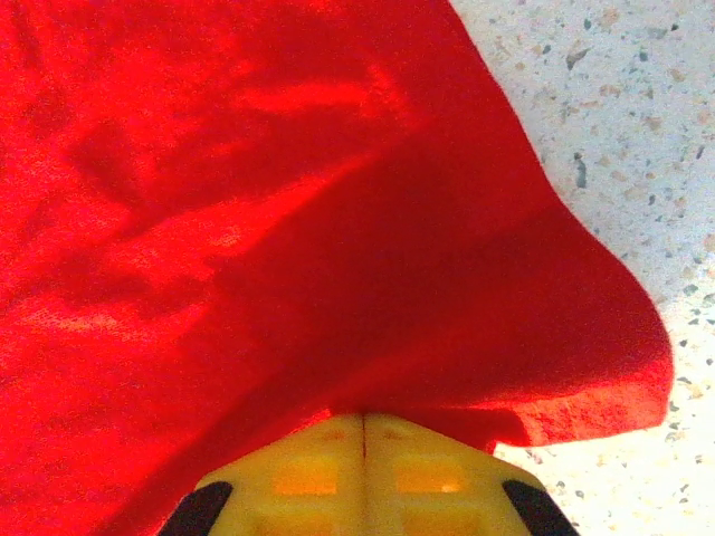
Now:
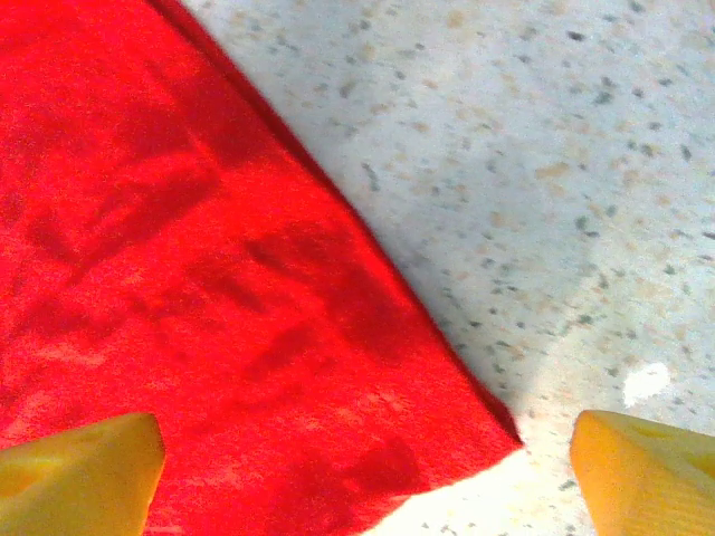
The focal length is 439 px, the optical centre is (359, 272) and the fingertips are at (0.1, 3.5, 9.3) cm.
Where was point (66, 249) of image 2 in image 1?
[129, 186]
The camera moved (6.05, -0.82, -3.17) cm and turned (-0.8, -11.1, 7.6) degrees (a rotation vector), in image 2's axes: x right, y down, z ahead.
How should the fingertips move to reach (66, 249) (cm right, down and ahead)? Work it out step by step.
In image 1: (129, 186)
Lens distortion: small
Without the rotation = (129, 186) rotated by (0.8, 11.1, -7.6) degrees = (219, 210)
Shift in x = 219 − 66 = 153 px
Pixels from centre = 219 − 359 = -140 px
Depth = (focal length × move right − pixels from centre × move ahead) ÷ shift = (439 × 6.05 − (-140) × (-3.17)) ÷ 153 = (2655.95 − 443.8) ÷ 153 = 2212.15 ÷ 153 = 14.5 cm
Right of the camera = (x − centre x) × depth ÷ focal length = (66 − 359) × 14.5 ÷ 439 = -9.7 cm
Down from the camera = (y − centre y) × depth ÷ focal length = (249 − 272) × 14.5 ÷ 439 = -0.8 cm
From the fingertips = (right, down, depth) − fingertips = (-9.7, -0.8, 14.5) − (0.1, 3.5, 9.3) = (-9.8, -4.3, 5.2) cm
Between the fingers? no
